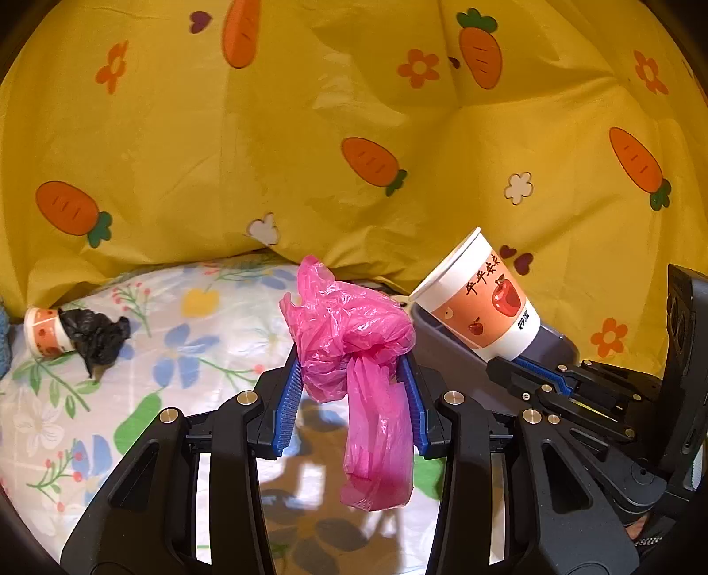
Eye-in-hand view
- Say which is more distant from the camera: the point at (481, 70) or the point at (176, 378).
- The point at (481, 70)
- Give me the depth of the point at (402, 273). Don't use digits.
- Six hundred sixty-nine millimetres
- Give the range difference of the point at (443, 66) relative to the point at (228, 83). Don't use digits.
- One hundred forty-three millimetres
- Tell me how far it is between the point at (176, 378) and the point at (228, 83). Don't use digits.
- Three hundred forty-four millimetres
